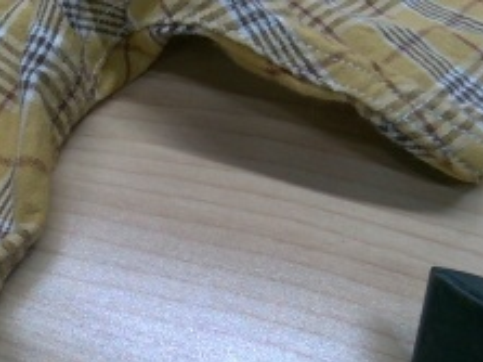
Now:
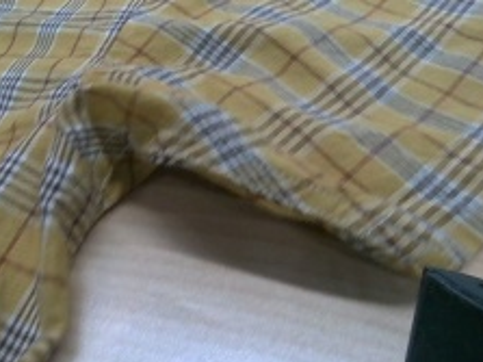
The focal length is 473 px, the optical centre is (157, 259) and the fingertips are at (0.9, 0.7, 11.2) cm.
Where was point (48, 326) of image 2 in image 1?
[23, 217]
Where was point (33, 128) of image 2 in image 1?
[14, 3]
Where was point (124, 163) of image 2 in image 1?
[119, 49]
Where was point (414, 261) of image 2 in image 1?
[454, 153]
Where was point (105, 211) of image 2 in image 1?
[95, 103]
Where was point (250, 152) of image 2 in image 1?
[273, 18]
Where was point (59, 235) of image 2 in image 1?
[42, 114]
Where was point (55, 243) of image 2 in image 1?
[36, 122]
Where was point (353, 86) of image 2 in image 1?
out of view
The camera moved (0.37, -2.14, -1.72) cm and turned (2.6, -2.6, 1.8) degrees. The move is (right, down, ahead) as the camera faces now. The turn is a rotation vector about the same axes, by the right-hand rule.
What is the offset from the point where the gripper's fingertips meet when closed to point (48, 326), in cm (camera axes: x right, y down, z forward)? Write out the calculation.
Match in image 1: (23, 217)
Lens distortion: small
With the camera's turn undone = (23, 217) rotated by (-2.6, 2.6, -1.8) degrees = (45, 243)
Parallax in y = 243 - 326 = -83 px
Pixels from centre = 243 - 259 = -16 px
Depth = (focal length * move down - pixels from centre * move ahead) / parallax = (473 * (-2.14) - (-16) * (-1.72)) / (-83) = (-1012.22 - 27.52) / (-83) = -1039.74 / (-83) = 12.5 cm
Right of the camera = (x - centre x) * depth / focal length = (48 - 157) * 12.5 / 473 = -2.9 cm
Down from the camera = (y - centre y) * depth / focal length = (326 - 259) * 12.5 / 473 = 1.8 cm
Offset = (right, down, depth) - fingertips = (-2.9, 1.8, 12.5) - (0.9, 0.7, 11.2) = (-3.8, 1.1, 1.3) cm
Between the fingers? maybe
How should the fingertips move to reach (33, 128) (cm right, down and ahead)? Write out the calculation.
Match in image 1: (14, 3)
Lens distortion: small
With the camera's turn undone = (14, 3) rotated by (-2.6, 2.6, -1.8) degrees = (33, 37)
Parallax in y = 37 - 128 = -91 px
Pixels from centre = 37 - 259 = -222 px
Depth = (focal length * move down - pixels from centre * move ahead) / parallax = (473 * (-2.14) - (-222) * (-1.72)) / (-91) = (-1012.22 - 381.84) / (-91) = -1394.06 / (-91) = 15.3 cm
Right of the camera = (x - centre x) * depth / focal length = (33 - 157) * 15.3 / 473 = -4.0 cm
Down from the camera = (y - centre y) * depth / focal length = (128 - 259) * 15.3 / 473 = -4.2 cm
Offset = (right, down, depth) - fingertips = (-4.0, -4.2, 15.3) - (0.9, 0.7, 11.2) = (-4.9, -4.9, 4.1) cm
Between the fingers? no
